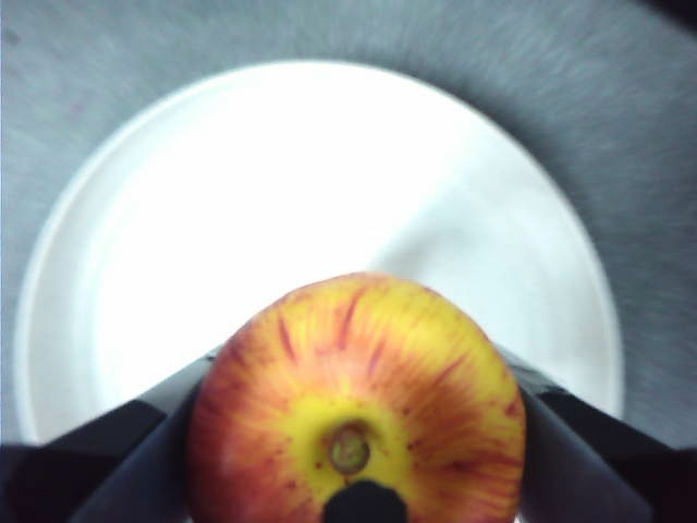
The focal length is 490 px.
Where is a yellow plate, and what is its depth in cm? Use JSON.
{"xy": [219, 218], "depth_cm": 18.9}
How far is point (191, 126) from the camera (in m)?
0.172
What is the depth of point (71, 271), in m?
0.186
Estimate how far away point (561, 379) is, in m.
0.158
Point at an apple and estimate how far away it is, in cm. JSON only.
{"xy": [356, 398], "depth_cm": 8.2}
